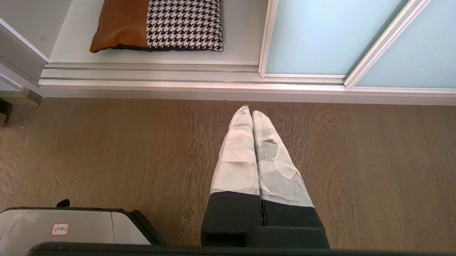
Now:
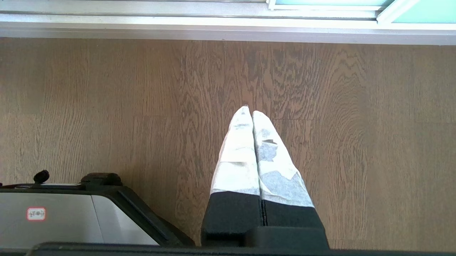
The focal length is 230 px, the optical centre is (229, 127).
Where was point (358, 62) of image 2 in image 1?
[335, 116]
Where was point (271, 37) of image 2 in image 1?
[263, 98]
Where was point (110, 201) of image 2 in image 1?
[127, 218]
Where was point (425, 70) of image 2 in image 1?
[391, 123]
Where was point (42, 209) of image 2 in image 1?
[66, 225]
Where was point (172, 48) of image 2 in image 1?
[183, 106]
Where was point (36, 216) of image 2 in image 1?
[59, 231]
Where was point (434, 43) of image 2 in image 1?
[393, 103]
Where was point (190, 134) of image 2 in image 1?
[195, 176]
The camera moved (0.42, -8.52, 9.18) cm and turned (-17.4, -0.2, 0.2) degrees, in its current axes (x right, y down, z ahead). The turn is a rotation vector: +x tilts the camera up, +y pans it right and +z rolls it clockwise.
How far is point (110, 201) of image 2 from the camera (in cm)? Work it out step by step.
Match in image 1: (127, 218)
Lens distortion: small
With the camera's turn undone = (127, 218) rotated by (17.4, 0.2, -0.2) degrees = (135, 144)
Disparity in y = 144 - 201 = -57 px
Pixels from centre = 144 - 127 = 17 px
Depth = (focal length × move down - pixels from centre × move ahead) / disparity = (230 × (-8.52) - 17 × 9.18) / (-57) = (-1959.6 - 156.06) / (-57) = -2115.66 / (-57) = 37.1 cm
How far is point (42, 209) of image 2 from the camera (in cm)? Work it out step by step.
Match in image 1: (66, 225)
Lens distortion: small
With the camera's turn undone = (66, 225) rotated by (17.4, 0.2, -0.2) degrees = (80, 150)
Disparity in y = 150 - 209 = -59 px
Pixels from centre = 150 - 127 = 23 px
Depth = (focal length × move down - pixels from centre × move ahead) / disparity = (230 × (-8.52) - 23 × 9.18) / (-59) = (-1959.6 - 211.14) / (-59) = -2170.74 / (-59) = 36.8 cm
